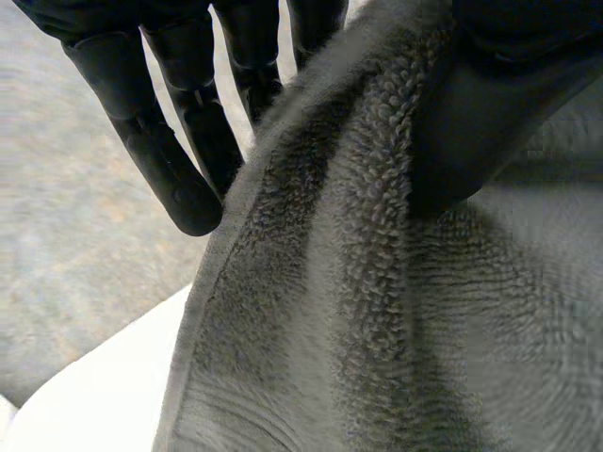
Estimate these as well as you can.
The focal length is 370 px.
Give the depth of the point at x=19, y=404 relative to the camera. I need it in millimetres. 496 mm.
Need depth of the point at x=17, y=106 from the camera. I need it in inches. 17.4 in.
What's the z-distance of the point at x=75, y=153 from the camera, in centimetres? 47.5 cm.
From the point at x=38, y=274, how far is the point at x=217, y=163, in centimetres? 48.0 cm.
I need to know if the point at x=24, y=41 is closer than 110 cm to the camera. Yes.
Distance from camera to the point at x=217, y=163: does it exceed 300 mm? No.
